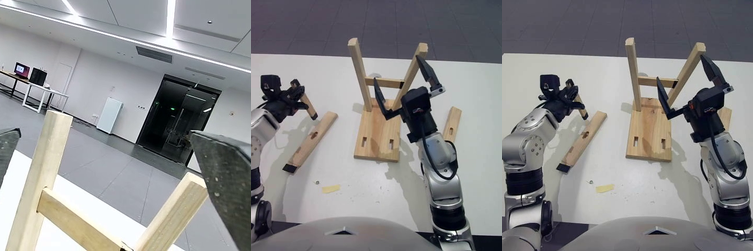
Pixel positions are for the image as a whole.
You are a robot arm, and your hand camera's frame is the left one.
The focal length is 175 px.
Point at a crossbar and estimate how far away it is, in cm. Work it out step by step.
Position in the image: (73, 220)
Edges: (69, 236), (83, 216)
Size in pixels = √((83 - 69)² + (236 - 216)²) = 24 px
True size ≈ 2.8 cm
Distance = focal length · true size / size in pixels = 175 · 2.8 / 24 = 20.4 cm
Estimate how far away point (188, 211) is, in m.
0.153
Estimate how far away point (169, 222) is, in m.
0.155
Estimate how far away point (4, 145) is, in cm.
7.8
